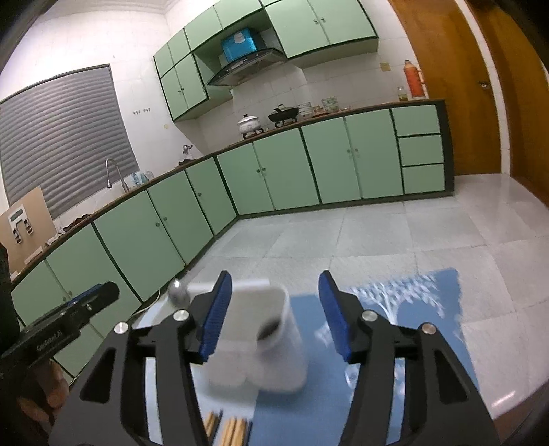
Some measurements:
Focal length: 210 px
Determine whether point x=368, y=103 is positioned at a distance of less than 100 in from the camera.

yep

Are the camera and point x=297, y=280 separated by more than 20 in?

yep

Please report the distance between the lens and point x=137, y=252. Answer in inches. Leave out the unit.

49.4

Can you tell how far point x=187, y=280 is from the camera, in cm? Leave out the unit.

148.5

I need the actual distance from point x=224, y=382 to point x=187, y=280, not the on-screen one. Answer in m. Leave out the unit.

1.436

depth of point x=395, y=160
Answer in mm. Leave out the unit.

1362

